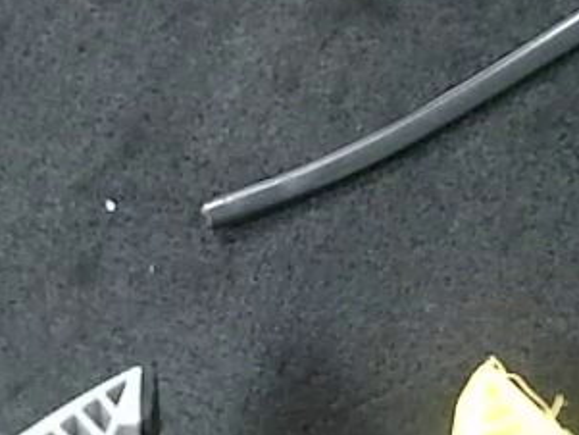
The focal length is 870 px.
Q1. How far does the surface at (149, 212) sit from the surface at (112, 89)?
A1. 2.6 cm

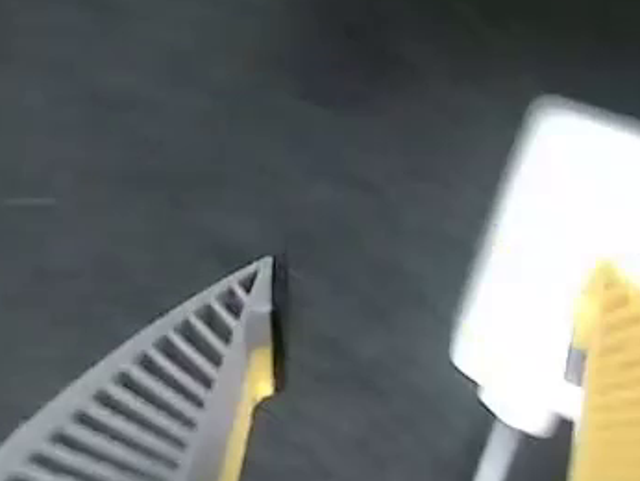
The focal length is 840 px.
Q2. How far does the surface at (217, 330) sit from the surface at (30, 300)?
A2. 8.3 cm

